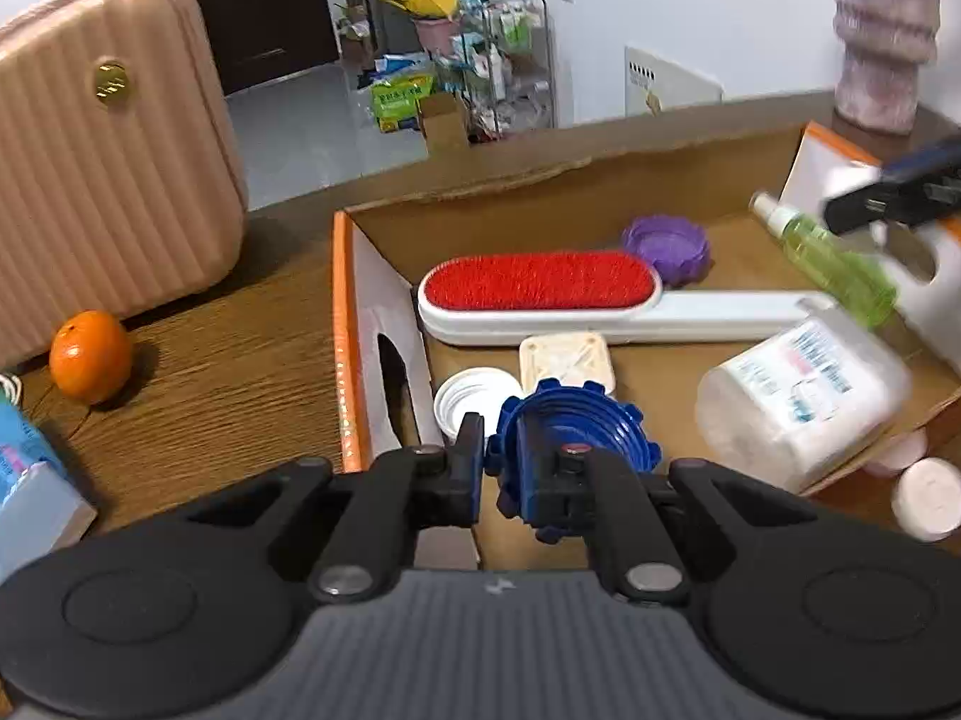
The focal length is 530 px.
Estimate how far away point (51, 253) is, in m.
0.270
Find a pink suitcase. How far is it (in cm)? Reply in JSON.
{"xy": [93, 178], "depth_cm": 26.1}
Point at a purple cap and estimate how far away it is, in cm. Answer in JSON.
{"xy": [675, 246], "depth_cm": 30.9}
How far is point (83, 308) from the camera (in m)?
0.302
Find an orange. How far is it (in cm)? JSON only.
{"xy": [88, 360], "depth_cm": 25.5}
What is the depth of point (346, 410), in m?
0.171
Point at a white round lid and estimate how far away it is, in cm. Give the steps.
Location: (478, 389)
Edge pixels: (443, 432), (504, 370)
Span in pixels = sqrt((504 - 443)^2 + (432 - 370)^2) = 87 px
True span ≈ 4.1 cm
Depth = focal length * true span / span in pixels = 530 * 4.1 / 87 = 25.0 cm
